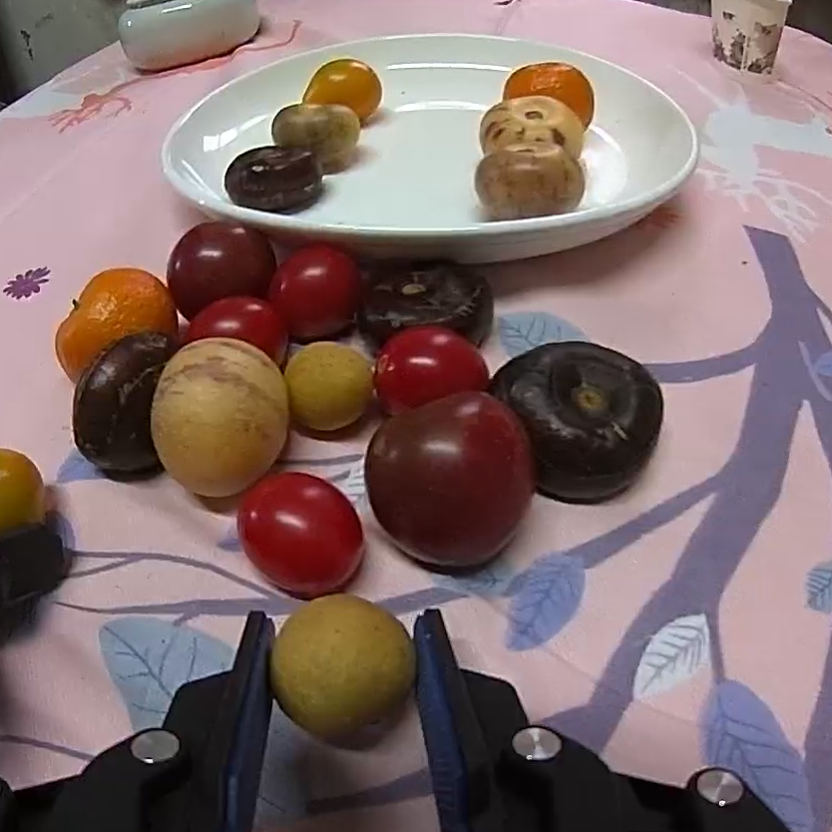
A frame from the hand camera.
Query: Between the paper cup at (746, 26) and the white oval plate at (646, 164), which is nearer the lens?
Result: The white oval plate sits closer.
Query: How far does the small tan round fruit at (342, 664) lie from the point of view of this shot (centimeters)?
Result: About 10.9 cm from the camera.
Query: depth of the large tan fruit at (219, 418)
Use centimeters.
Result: The large tan fruit at (219, 418) sits about 14.7 cm away.
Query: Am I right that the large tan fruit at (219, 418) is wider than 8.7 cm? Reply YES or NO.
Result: NO
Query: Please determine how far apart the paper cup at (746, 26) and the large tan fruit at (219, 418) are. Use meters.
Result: Roughly 0.499 m.
